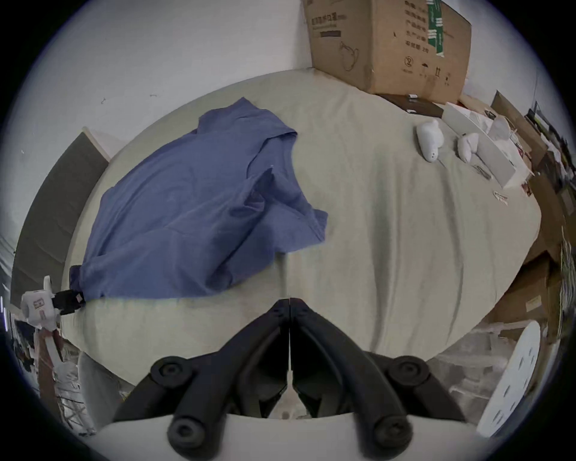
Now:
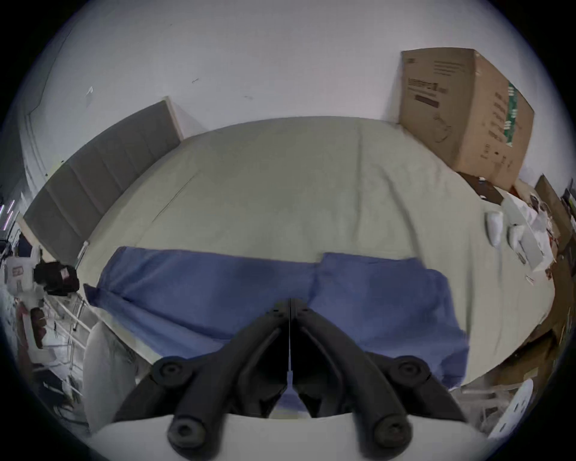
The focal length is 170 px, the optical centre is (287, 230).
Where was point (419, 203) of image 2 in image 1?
[300, 135]
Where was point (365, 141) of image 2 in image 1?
[259, 94]
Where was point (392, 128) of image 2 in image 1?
[302, 73]
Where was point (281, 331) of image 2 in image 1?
on the gripper
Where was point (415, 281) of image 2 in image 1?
[269, 238]
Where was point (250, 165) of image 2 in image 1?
[145, 166]
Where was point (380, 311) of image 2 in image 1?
[219, 285]
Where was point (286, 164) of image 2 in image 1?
[169, 152]
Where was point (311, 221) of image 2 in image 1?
[171, 203]
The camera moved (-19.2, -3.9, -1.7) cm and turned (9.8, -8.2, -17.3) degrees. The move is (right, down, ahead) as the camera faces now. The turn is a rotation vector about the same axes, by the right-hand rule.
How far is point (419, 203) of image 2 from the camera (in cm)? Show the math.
In image 1: (300, 135)
Lens distortion: too large to triangulate
Depth: about 30.6 cm
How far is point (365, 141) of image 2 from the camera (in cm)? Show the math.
In image 1: (259, 94)
Lens distortion: too large to triangulate
Depth: about 54.5 cm
